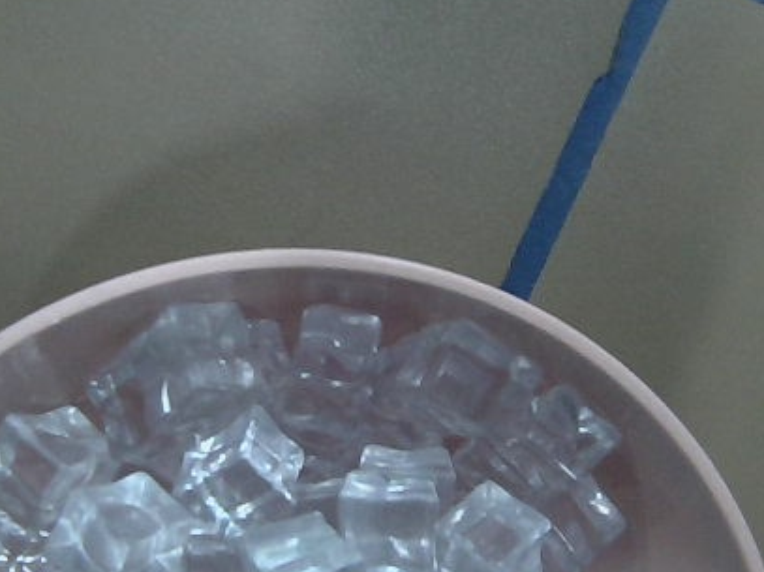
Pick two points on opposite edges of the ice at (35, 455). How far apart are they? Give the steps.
True size ~ 2.3 cm
Edge pixels: (4, 418), (68, 495)
Apparent size = sqrt((68 - 4)**2 + (495 - 418)**2) = 100 px
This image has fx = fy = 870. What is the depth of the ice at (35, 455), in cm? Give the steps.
Depth = focal length * true size / apparent size = 870 * 2.3 / 100 = 20.0 cm
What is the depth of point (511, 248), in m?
0.265
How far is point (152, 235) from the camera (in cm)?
25.6
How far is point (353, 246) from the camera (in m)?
0.260
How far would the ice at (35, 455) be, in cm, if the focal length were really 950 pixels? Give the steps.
Depth = focal length * true size / apparent size = 950 * 2.3 / 100 = 21.9 cm
